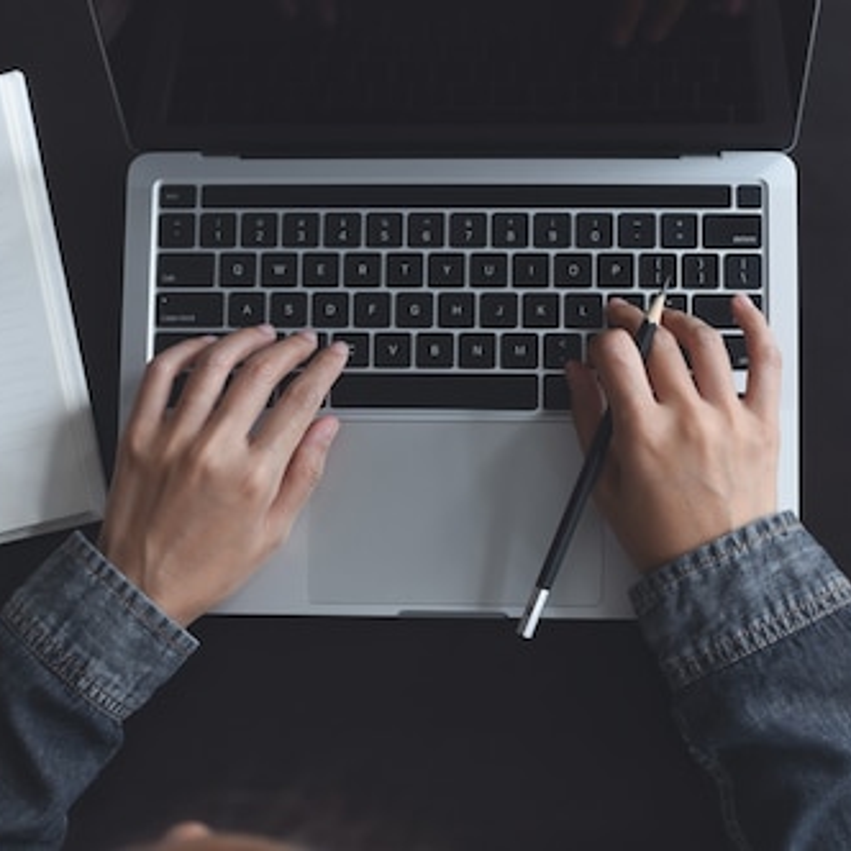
The denim jacket cuff seen at (736, 598) — depth? Answer in mm. Answer in a sentence. The range from the camera to the denim jacket cuff seen at (736, 598) is 951 mm.
Could you estimate how far the keyboard key seen at (437, 390) is from the camera? Answer in mm. Answer in a sentence. In camera coordinates, the keyboard key seen at (437, 390) has a depth of 990 mm.
How far away from the viewer does the point at (449, 421) sit? Answer in mm. Tell me briefly. The camera depth at the point at (449, 421) is 989 mm.
Estimate depth: the laptop keyboard. Answer in mm. Answer in a sentence. The distance from the camera to the laptop keyboard is 997 mm.
How far back from the lens is the black pencil? Answer in mm. Answer in a sentence. Looking through the camera, the black pencil is about 970 mm away.
Compute the depth of the point at (388, 370) in camera coordinates. Answer in mm. Tell me briefly. The point at (388, 370) is at a depth of 995 mm.
Checking: how far is the point at (834, 201) from my camera right now? Answer in mm. Answer in a sentence. The point at (834, 201) has a depth from the camera of 1019 mm.
Please determine how far apart the black pencil seen at (583, 488) and the keyboard key seen at (437, 390) are. Answer in mm. Answer in a sentence. Going straight from the black pencil seen at (583, 488) to the keyboard key seen at (437, 390) covers 80 mm.
